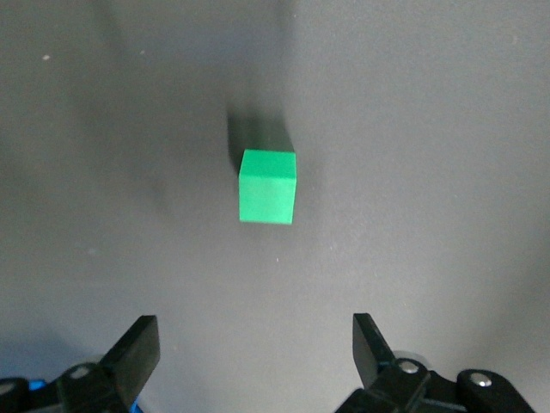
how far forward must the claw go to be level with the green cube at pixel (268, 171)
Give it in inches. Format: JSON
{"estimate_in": 2}
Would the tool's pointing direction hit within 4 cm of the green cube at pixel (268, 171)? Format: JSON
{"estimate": false}
